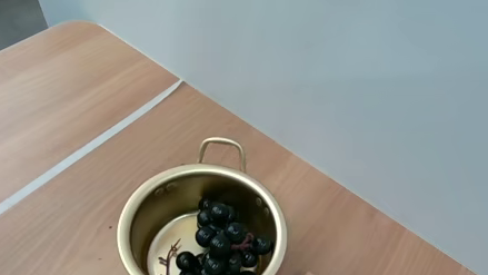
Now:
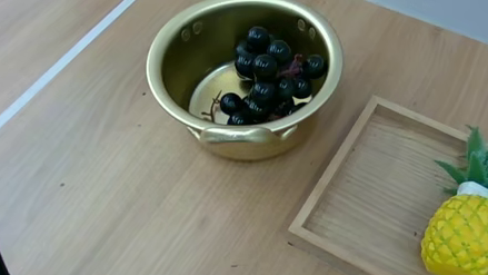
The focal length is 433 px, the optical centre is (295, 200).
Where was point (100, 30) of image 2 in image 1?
[83, 154]
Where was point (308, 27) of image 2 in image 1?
[264, 206]
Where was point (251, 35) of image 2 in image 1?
[214, 209]
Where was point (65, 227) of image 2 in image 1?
out of view
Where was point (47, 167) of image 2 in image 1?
out of view
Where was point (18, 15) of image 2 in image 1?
[9, 123]
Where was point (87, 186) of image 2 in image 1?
out of view
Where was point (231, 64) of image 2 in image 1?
[194, 214]
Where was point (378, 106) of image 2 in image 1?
out of view
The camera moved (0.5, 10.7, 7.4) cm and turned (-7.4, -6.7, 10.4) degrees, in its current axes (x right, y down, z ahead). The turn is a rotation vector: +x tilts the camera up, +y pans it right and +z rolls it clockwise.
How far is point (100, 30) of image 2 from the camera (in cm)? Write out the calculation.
In image 1: (83, 154)
Lens distortion: small
Corrected for the turn = (83, 154) rotated by (7.4, 6.7, -10.4) degrees = (130, 134)
Shift in y = 134 - 30 = 104 px
Pixels from centre = 134 - 200 = -66 px
Depth = (focal length × move down - pixels from centre × move ahead) / shift = (433 × 10.7 - (-66) × 7.4) / 104 = (4633.1 - (-488.4)) / 104 = 5121.5 / 104 = 49.2 cm
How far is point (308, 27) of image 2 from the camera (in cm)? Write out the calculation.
In image 1: (264, 206)
Lens distortion: small
Corrected for the turn = (264, 206) rotated by (7.4, 6.7, -10.4) degrees = (311, 151)
Shift in y = 151 - 27 = 124 px
Pixels from centre = 151 - 200 = -49 px
Depth = (focal length × move down - pixels from centre × move ahead) / shift = (433 × 10.7 - (-49) × 7.4) / 124 = (4633.1 - (-362.6)) / 124 = 4995.7 / 124 = 40.3 cm
